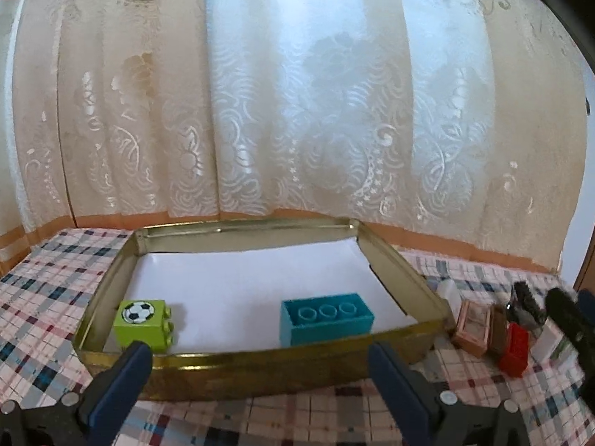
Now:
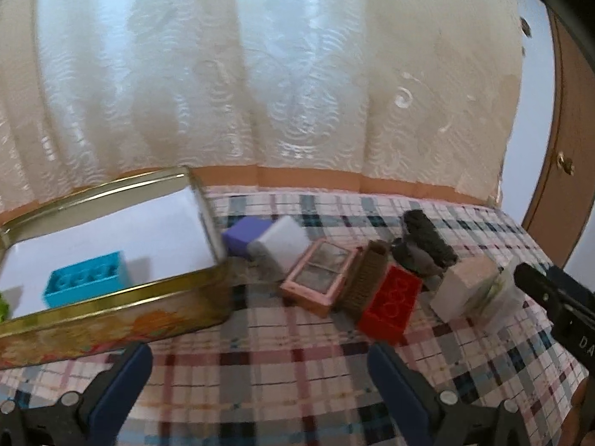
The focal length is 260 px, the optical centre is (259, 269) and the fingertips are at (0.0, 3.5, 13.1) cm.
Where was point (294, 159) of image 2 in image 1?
[430, 227]
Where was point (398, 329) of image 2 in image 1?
[524, 364]
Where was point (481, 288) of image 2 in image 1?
[562, 338]
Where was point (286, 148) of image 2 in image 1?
[427, 217]
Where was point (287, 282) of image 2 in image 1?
[459, 330]
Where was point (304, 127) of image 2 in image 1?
[445, 202]
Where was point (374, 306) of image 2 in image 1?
[511, 349]
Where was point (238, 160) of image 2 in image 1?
[392, 221]
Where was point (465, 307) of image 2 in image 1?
[550, 352]
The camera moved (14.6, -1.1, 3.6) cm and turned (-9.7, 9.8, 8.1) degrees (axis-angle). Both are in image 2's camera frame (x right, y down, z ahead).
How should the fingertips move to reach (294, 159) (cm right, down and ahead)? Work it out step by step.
Same point in image 1: (430, 227)
Lens distortion: too large to triangulate
Depth ~ 32.0 cm
Right of the camera ~ 4.6 cm
Down from the camera ~ -14.5 cm
From the fingertips = (right, down, depth) - fingertips = (4.6, -14.5, 32.0) - (0.0, 3.5, 13.1) = (4.6, -18.0, 18.9) cm
Would closing now pinch that exact spot? no
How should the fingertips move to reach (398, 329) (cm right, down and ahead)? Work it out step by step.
Same point in image 1: (524, 364)
Lens distortion: too large to triangulate
Depth ~ 15.2 cm
Right of the camera ~ 9.3 cm
Down from the camera ~ 4.0 cm
From the fingertips = (right, down, depth) - fingertips = (9.3, 4.0, 15.2) - (0.0, 3.5, 13.1) = (9.3, 0.5, 2.1) cm
Would closing now pinch that exact spot? no
